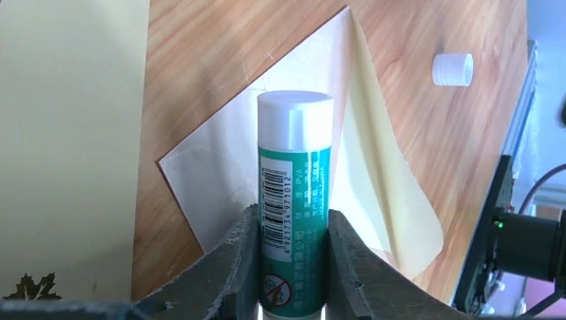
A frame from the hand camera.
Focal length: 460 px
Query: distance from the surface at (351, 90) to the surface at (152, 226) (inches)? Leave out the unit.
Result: 4.4
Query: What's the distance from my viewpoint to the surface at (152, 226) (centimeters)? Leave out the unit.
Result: 12.1
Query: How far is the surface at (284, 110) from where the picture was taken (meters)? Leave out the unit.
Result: 0.108
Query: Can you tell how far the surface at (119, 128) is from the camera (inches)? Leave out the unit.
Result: 4.3
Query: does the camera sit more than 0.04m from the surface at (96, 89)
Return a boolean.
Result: true
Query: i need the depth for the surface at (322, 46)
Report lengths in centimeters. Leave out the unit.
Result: 17.8
